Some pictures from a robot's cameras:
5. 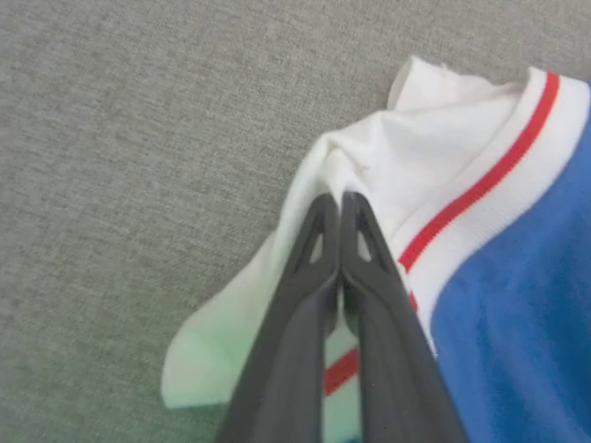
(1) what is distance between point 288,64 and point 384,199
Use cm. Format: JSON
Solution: {"value_cm": 5.5}
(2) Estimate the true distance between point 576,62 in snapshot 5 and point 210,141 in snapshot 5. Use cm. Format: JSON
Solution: {"value_cm": 14.7}
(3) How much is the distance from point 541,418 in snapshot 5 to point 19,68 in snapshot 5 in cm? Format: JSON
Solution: {"value_cm": 17.8}
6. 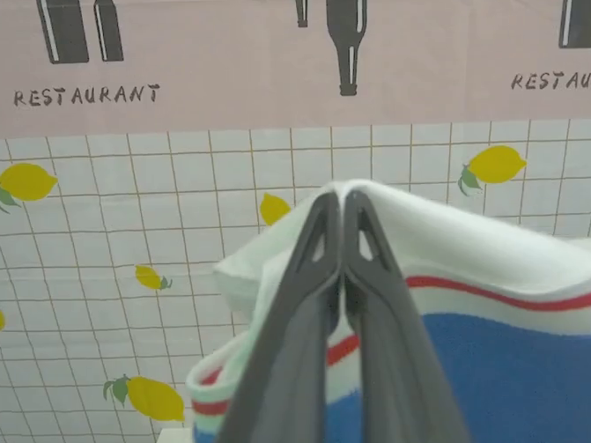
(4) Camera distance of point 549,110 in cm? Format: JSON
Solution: {"value_cm": 49.9}
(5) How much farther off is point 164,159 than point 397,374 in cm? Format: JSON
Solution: {"value_cm": 47.2}
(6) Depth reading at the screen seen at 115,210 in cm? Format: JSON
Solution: {"value_cm": 56.6}
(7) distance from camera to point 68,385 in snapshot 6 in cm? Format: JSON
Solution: {"value_cm": 69.1}
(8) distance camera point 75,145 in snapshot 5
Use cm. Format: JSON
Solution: {"value_cm": 12.2}
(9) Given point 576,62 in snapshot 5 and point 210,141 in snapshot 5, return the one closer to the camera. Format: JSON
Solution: {"value": "point 210,141 in snapshot 5"}
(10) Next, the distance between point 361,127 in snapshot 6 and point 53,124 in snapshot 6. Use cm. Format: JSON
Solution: {"value_cm": 37.1}
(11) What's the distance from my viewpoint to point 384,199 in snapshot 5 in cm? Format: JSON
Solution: {"value_cm": 12.2}
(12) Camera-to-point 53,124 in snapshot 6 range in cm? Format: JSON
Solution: {"value_cm": 52.2}
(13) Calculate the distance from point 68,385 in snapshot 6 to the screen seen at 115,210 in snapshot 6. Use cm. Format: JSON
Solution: {"value_cm": 31.1}
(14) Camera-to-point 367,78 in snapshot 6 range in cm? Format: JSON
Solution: {"value_cm": 49.0}
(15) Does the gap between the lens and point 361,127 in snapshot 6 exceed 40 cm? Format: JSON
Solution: {"value": true}
